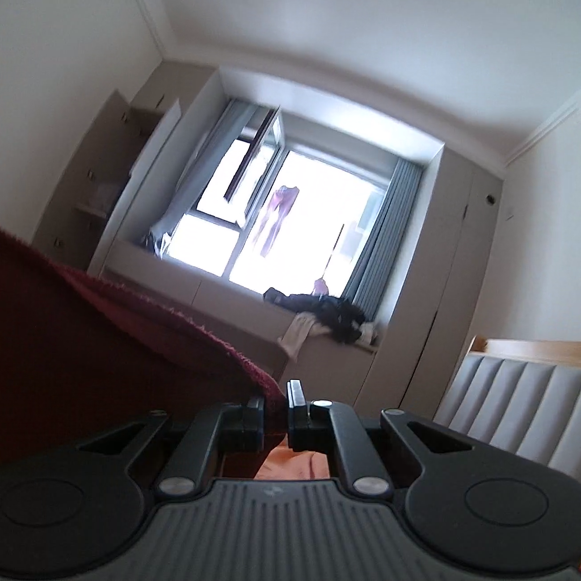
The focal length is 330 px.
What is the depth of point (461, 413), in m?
1.178
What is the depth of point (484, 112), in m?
1.667
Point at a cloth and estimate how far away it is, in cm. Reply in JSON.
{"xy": [304, 325], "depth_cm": 187.5}
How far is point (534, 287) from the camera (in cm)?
132.8
